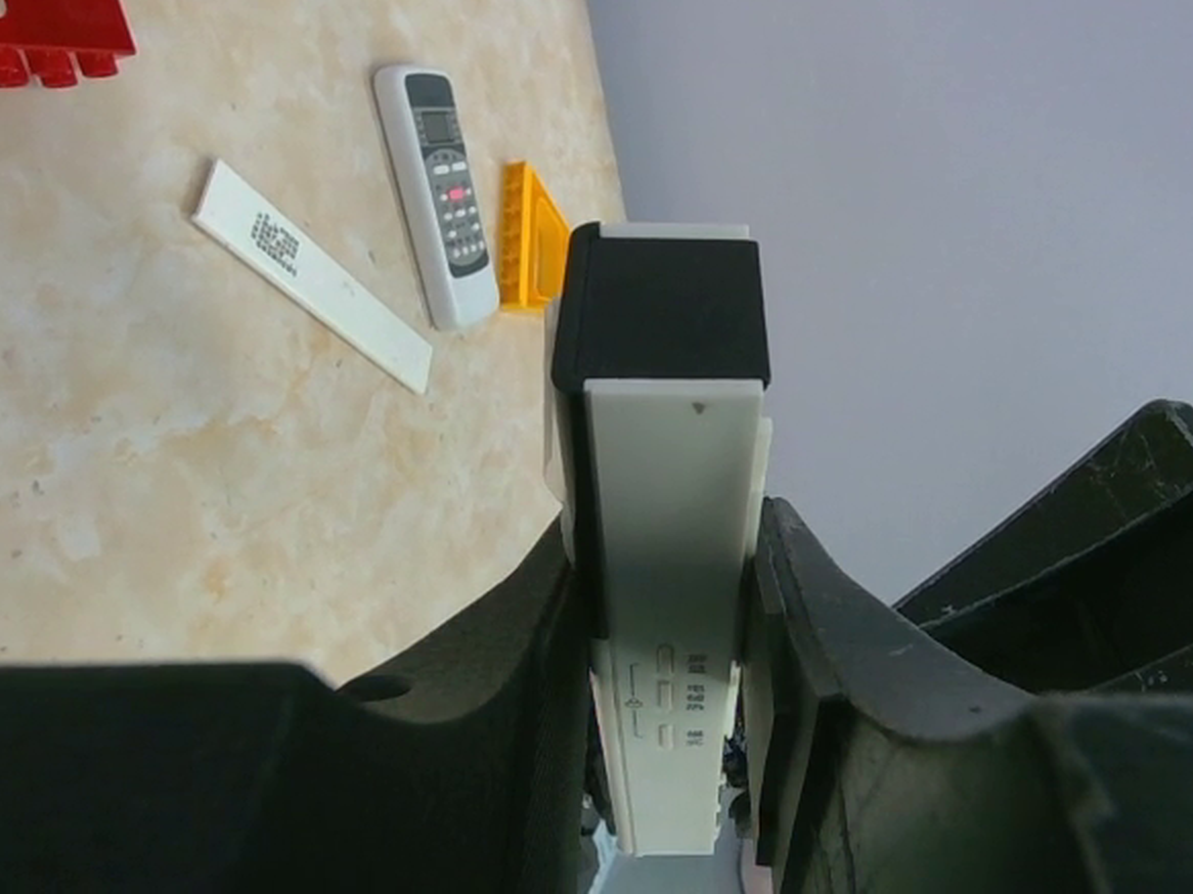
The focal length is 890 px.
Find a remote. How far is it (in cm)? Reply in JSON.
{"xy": [416, 105], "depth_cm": 43.8}
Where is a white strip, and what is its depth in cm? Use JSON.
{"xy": [236, 213], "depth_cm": 33.3}
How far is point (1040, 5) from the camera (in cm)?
69.5
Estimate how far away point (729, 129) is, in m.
0.787
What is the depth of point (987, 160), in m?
0.741
